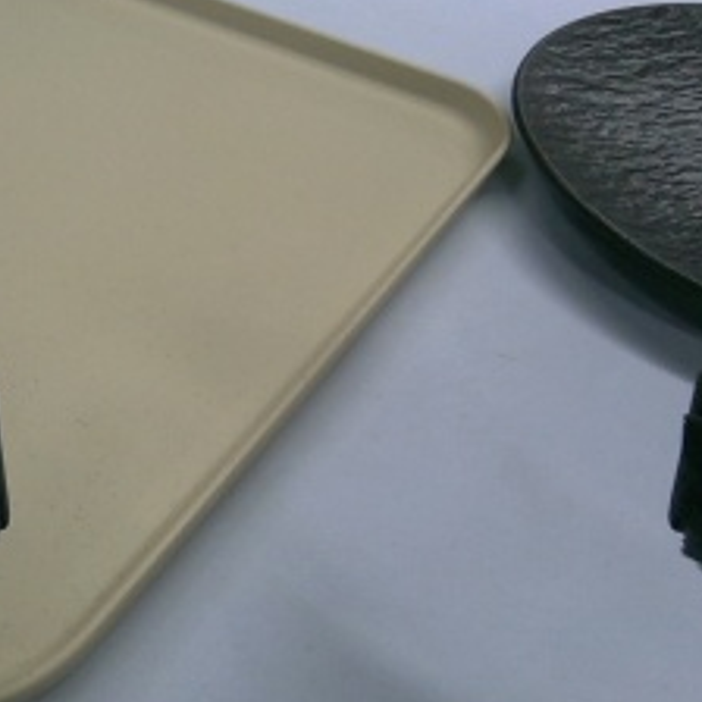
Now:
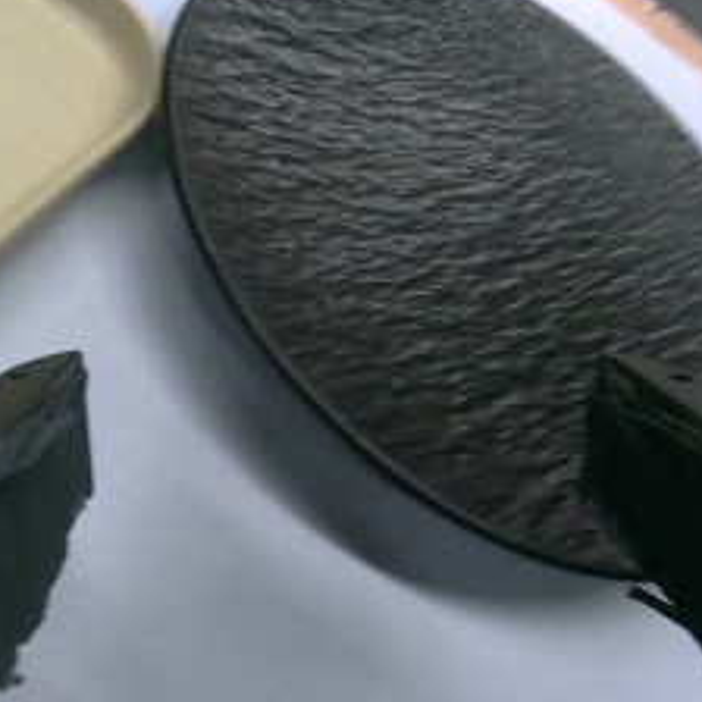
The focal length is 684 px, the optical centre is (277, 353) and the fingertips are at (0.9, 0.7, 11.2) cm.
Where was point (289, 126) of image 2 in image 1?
[605, 138]
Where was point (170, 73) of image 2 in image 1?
[520, 114]
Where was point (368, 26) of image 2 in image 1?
[644, 66]
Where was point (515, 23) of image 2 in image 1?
out of view
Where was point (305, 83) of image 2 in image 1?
[607, 110]
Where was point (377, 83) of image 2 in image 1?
[662, 101]
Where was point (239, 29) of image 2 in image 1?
[553, 85]
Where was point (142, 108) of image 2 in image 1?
[502, 143]
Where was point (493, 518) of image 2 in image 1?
out of view
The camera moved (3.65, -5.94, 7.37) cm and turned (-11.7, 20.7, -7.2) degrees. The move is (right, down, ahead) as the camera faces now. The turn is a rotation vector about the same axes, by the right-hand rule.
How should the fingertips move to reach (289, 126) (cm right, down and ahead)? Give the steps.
In image 1: (605, 138)
Lens distortion: small
Without the rotation = (605, 138) rotated by (11.7, -20.7, 7.2) degrees = (381, 32)
Parallax in y = 32 - 126 = -94 px
Pixels from centre = 32 - 353 = -321 px
Depth = (focal length × move down - pixels from centre × move ahead) / parallax = (684 × (-5.94) - (-321) × 7.37) / (-94) = (-4062.96 - (-2365.77)) / (-94) = -1697.19 / (-94) = 18.1 cm
Right of the camera = (x - centre x) × depth / focal length = (289 - 277) × 18.1 / 684 = 0.3 cm
Down from the camera = (y - centre y) × depth / focal length = (126 - 353) × 18.1 / 684 = -6.0 cm
From the fingertips = (right, down, depth) - fingertips = (0.3, -6.0, 18.1) - (0.9, 0.7, 11.2) = (-0.6, -6.7, 6.9) cm
If I closed now, would that point be between the fingertips? no
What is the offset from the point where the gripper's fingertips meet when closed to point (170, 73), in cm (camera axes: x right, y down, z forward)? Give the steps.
In image 1: (520, 114)
Lens distortion: small
Without the rotation = (520, 114) rotated by (11.7, -20.7, 7.2) degrees = (310, -15)
Parallax in x = 310 - 170 = 140 px
Pixels from centre = 310 - 277 = 33 px
Depth = (focal length × move right - pixels from centre × move ahead) / parallax = (684 × 3.65 - 33 × 7.37) / 140 = (2496.6 - 243.21) / 140 = 2253.39 / 140 = 16.1 cm
Right of the camera = (x - centre x) × depth / focal length = (170 - 277) × 16.1 / 684 = -2.5 cm
Down from the camera = (y - centre y) × depth / focal length = (73 - 353) × 16.1 / 684 = -6.6 cm
From the fingertips = (right, down, depth) - fingertips = (-2.5, -6.6, 16.1) - (0.9, 0.7, 11.2) = (-3.4, -7.3, 4.9) cm
If I closed now, would that point be between the fingertips? no
